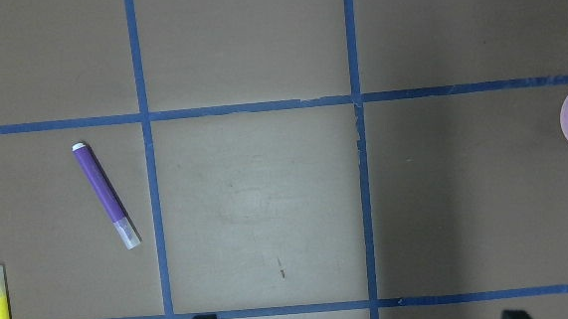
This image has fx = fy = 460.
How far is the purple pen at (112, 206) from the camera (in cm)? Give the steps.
Physical span ≈ 13.5 cm
Endpoints: (77, 143), (135, 246)
Span in pixels = sqrt((135 - 77)^2 + (246 - 143)^2) = 118 px
Depth = focal length * physical span / span in pixels = 460 * 13.5 / 118 = 52.6 cm
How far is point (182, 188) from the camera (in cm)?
53.1
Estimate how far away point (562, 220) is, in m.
0.520
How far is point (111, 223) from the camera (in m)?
0.538
